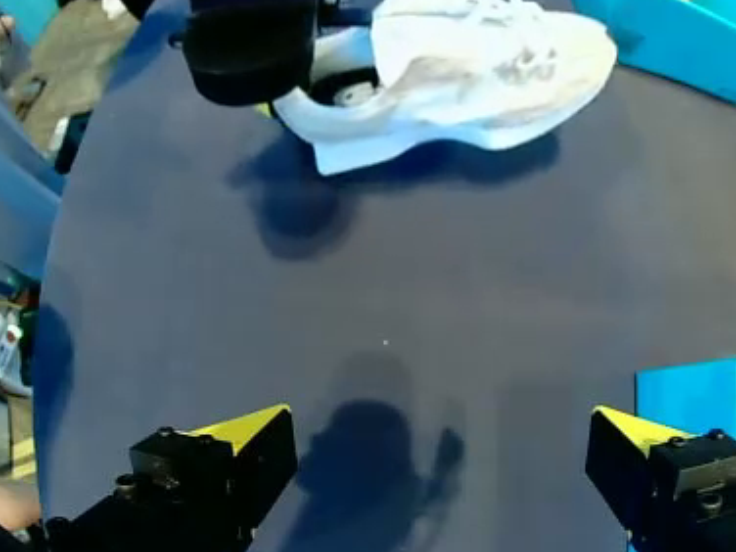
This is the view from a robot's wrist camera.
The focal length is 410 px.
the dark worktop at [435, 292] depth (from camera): 35.9 centimeters
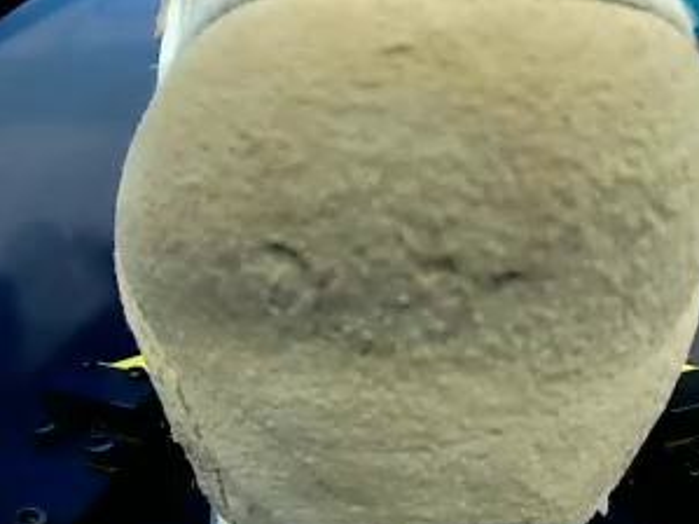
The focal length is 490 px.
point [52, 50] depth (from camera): 33.4 centimeters
